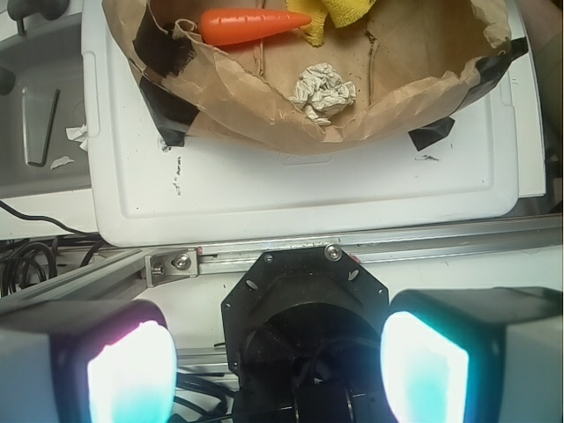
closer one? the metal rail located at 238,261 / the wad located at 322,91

The wad.

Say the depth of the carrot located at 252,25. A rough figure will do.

24 cm.

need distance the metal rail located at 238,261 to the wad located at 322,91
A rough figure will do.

18 cm.

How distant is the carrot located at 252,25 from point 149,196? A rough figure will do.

19 cm.

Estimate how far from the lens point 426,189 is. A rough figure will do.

28 cm.

